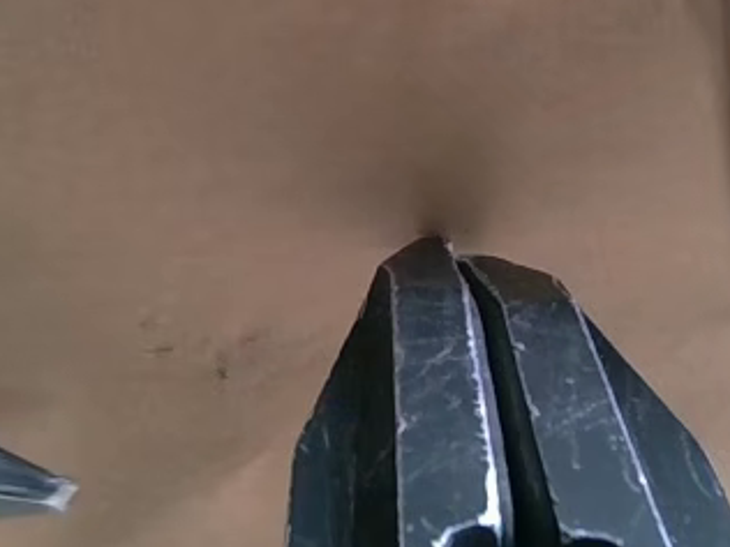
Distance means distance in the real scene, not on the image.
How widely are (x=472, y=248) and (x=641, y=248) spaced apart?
19 mm

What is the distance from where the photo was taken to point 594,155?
0.300 feet

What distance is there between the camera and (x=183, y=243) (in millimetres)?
100

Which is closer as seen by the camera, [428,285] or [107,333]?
[428,285]

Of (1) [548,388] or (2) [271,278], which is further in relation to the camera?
(2) [271,278]

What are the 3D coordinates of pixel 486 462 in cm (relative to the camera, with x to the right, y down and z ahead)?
(0.8, 1.2, 6.2)

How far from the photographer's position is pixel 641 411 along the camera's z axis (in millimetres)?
69

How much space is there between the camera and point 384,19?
7.8cm

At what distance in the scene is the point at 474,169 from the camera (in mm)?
92

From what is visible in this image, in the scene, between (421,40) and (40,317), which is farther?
(40,317)

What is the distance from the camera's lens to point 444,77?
83 mm

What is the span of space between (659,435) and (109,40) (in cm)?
5.5

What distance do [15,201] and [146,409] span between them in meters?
0.043

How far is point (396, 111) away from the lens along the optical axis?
0.086 m

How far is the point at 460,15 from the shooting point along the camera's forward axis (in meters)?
0.078

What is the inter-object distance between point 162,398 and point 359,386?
61mm

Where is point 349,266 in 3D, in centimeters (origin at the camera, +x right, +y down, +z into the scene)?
(-0.2, -0.1, 10.4)

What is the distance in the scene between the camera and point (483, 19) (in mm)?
78

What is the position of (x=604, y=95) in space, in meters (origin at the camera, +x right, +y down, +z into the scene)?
(0.023, -0.017, 0.085)

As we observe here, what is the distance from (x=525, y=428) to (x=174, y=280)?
0.171 feet

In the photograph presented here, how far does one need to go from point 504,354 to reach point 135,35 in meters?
0.041
